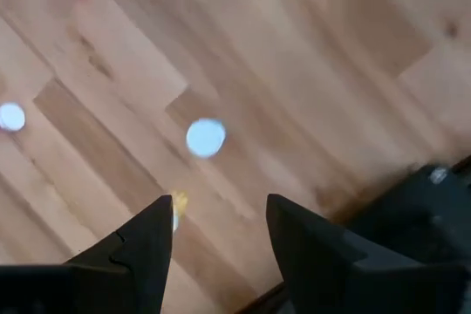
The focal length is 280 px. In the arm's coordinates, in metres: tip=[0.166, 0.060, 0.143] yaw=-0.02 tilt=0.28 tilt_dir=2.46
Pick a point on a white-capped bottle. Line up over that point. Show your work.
White-capped bottle: pixel (205, 138)
Spot straight below the gripper: (247, 145)
Gap right in the picture ≈ -0.040 m
Gap up in the picture ≈ 0.005 m
Picture right, in the arm's axes = (cos(yaw), sin(yaw)) = (cos(-0.02), sin(-0.02)) = (1.000, -0.020)
Picture up, in the arm's axes = (-sin(yaw), cos(yaw)) = (0.020, 1.000)
Move = gap right × picture right + gap up × picture up = -0.040 × (1.000, -0.020) + 0.005 × (0.020, 1.000) = (-0.040, 0.006) m
Target = tip + move = (0.166, 0.060) + (-0.040, 0.006) = (0.126, 0.066) m
Distance to move = √((-0.040)² + 0.006²) = 0.040 m
Lined up before moving (within 0.02 m)? 0.040 ≥ 0.02, so no
